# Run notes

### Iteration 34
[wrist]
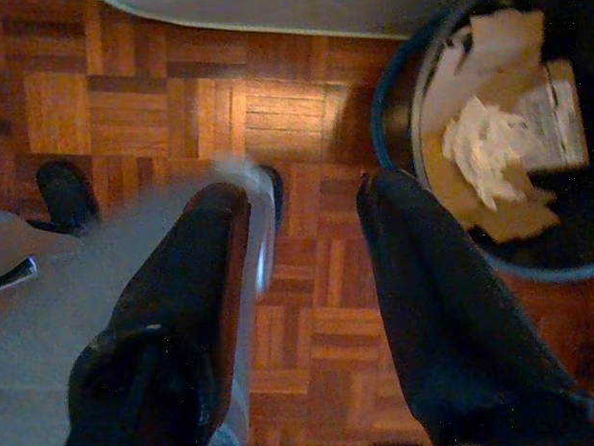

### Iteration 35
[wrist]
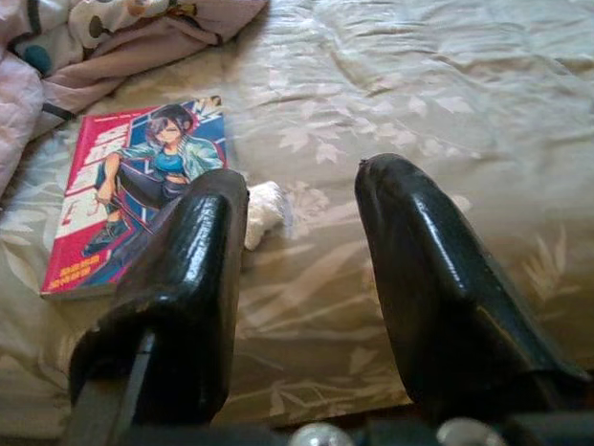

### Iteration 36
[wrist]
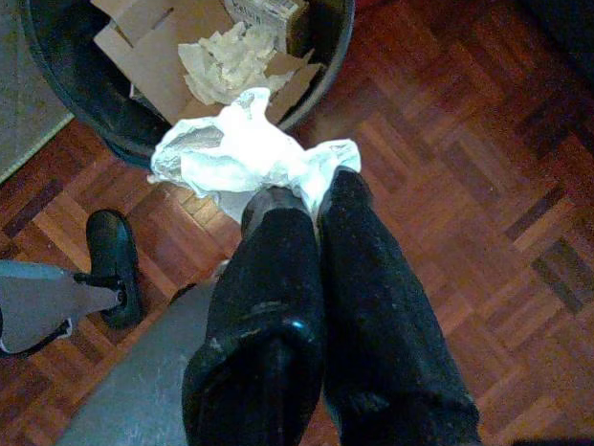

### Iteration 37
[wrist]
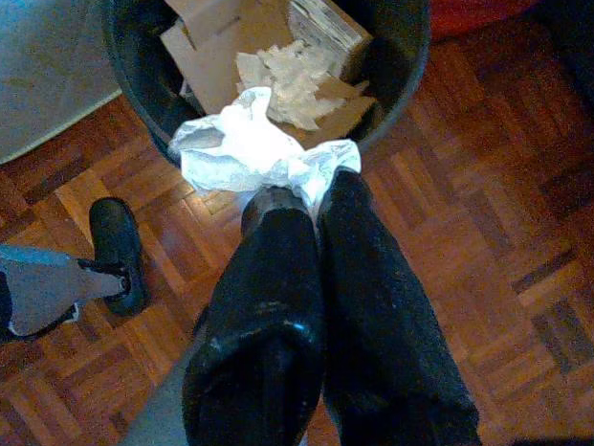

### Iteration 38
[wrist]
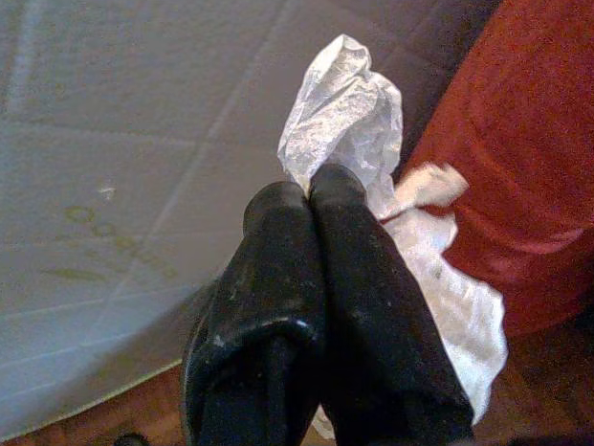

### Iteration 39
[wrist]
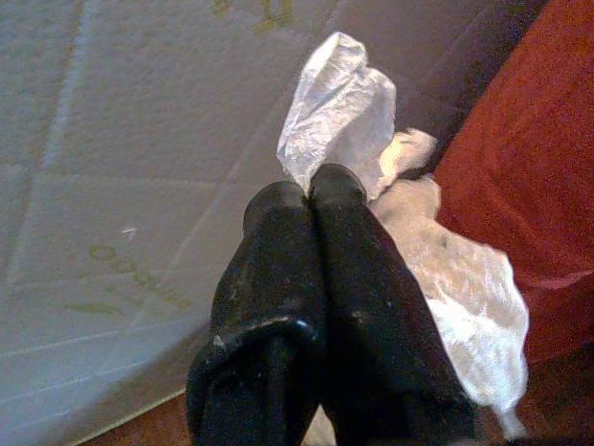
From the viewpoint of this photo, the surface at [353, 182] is 3.6 inches away.
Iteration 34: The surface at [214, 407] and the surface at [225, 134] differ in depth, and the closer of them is the surface at [214, 407].
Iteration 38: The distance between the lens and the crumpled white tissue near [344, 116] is 3.9 inches.
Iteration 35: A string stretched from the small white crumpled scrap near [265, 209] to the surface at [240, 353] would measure 4.5 inches.
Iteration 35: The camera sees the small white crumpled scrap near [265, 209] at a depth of 11.8 inches.
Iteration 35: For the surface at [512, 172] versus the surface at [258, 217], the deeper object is the surface at [512, 172].
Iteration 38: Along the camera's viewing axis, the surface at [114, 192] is 8.9 inches out.
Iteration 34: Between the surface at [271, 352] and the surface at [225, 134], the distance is 15.5 inches.
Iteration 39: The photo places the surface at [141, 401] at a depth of 23.0 inches.
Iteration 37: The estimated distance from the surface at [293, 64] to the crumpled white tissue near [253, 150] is 15.4 inches.
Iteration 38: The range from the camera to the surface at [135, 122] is 7.5 inches.
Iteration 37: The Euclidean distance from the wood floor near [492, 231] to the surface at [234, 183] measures 26.3 inches.
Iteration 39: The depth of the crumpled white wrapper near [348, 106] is 3.9 inches.
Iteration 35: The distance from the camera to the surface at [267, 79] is 17.3 inches.
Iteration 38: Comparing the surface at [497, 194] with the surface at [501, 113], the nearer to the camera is the surface at [501, 113].
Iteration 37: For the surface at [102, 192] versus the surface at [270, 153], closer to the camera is the surface at [270, 153].
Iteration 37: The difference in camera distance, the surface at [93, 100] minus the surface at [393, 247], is 20.3 inches.
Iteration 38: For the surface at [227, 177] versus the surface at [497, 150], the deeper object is the surface at [227, 177].
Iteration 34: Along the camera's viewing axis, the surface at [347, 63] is 23.7 inches out.
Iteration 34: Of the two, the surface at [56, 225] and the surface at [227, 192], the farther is the surface at [56, 225].
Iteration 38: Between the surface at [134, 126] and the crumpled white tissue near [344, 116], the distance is 5.3 inches.
